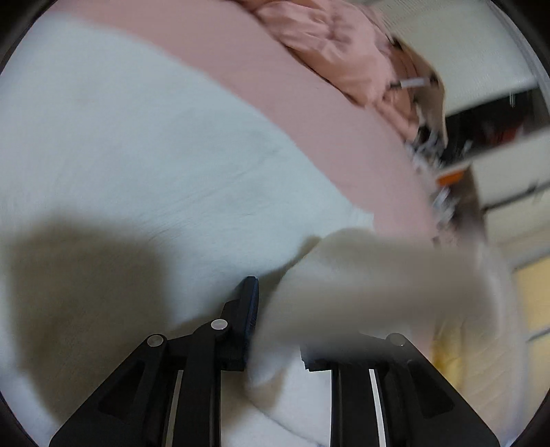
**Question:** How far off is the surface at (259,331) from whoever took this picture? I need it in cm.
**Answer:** 9

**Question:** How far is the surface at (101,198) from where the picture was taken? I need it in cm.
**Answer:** 6

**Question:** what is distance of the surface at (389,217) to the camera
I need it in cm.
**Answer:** 32

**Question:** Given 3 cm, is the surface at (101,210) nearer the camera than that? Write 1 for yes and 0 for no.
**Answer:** 0

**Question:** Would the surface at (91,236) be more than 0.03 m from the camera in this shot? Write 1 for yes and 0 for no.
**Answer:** 1

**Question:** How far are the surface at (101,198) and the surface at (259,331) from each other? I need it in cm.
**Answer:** 9

